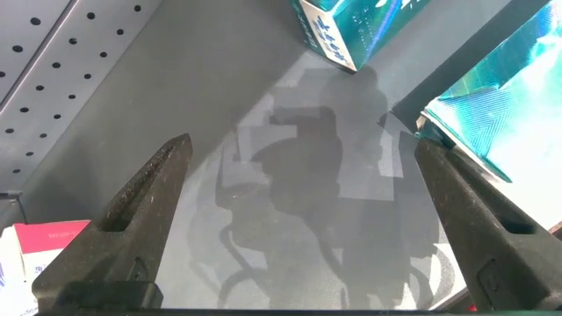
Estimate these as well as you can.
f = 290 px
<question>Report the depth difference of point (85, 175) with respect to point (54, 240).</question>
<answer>58 millimeters</answer>
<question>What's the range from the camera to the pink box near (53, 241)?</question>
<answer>198 millimeters</answer>
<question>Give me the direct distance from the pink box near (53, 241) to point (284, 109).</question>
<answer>186 millimeters</answer>
